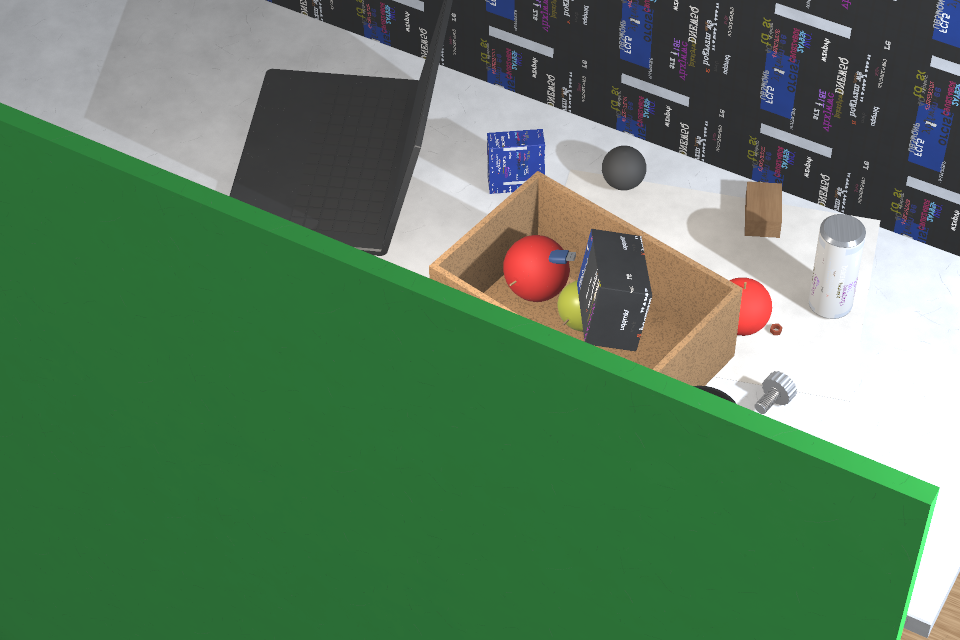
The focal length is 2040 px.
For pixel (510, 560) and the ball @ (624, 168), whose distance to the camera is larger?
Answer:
The ball @ (624, 168).
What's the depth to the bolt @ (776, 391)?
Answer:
2.35 m.
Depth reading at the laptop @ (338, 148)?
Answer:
2.64 m.
